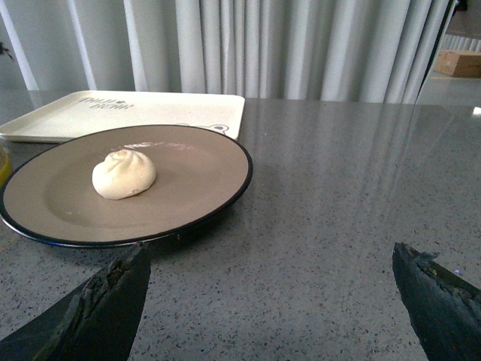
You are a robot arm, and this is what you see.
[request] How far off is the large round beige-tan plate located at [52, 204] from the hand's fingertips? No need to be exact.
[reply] ~9 inches
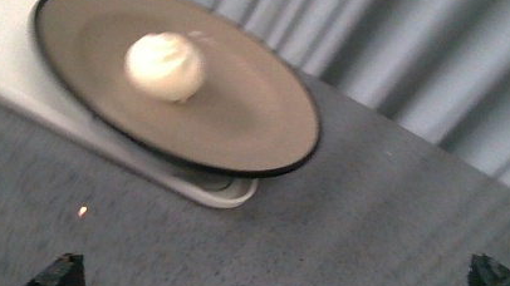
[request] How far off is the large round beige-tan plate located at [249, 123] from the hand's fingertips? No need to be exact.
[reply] ~12 inches
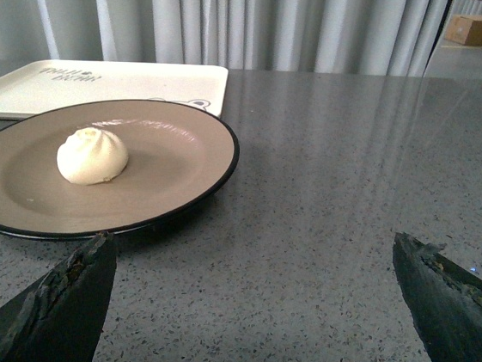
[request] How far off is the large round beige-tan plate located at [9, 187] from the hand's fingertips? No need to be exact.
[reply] ~9 inches
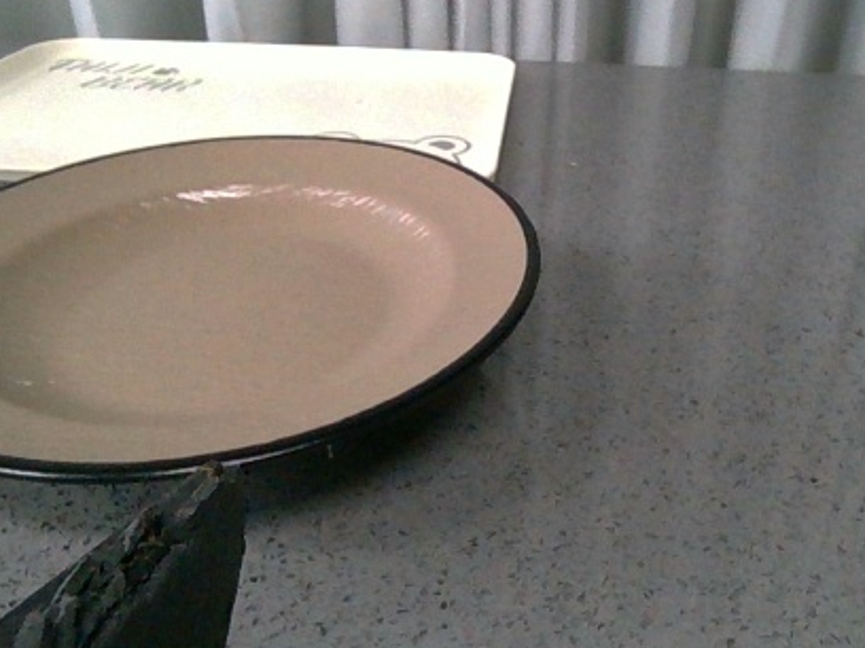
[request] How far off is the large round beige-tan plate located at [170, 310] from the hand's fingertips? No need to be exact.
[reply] ~10 inches
